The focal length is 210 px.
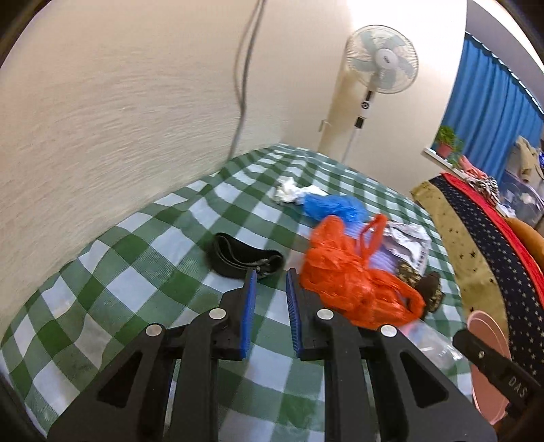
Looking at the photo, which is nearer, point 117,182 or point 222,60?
point 117,182

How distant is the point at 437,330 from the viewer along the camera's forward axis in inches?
6.71

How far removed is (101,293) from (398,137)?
64.07 inches

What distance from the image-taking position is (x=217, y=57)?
0.191 meters

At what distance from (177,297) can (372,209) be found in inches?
14.75

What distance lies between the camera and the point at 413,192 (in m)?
1.014

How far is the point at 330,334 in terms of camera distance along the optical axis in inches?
2.73

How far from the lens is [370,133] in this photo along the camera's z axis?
1263 mm

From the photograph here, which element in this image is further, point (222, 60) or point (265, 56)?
point (265, 56)

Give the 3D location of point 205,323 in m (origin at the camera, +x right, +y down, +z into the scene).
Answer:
(-0.026, 0.039, 0.071)

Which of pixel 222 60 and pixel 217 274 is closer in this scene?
pixel 217 274

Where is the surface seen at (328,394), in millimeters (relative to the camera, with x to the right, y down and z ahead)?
(17, 52, 46)

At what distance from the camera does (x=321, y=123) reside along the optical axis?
1110 millimetres

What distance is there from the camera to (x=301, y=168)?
0.421m

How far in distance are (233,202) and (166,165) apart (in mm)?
95

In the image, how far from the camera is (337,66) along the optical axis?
0.811m

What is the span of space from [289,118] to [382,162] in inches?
42.87
